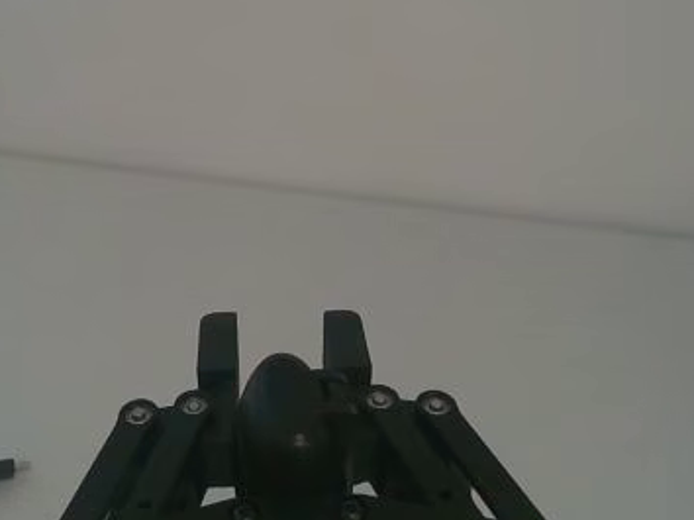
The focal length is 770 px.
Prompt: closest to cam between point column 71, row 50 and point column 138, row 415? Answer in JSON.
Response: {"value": "point column 138, row 415"}

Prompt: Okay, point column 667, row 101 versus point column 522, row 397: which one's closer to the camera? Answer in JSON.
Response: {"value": "point column 522, row 397"}

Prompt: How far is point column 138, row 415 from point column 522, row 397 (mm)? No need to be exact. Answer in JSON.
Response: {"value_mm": 266}

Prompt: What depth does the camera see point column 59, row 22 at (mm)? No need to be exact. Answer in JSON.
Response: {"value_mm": 569}

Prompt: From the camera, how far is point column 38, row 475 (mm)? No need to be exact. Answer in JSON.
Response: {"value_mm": 312}

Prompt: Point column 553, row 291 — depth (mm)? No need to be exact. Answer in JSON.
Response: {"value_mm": 469}

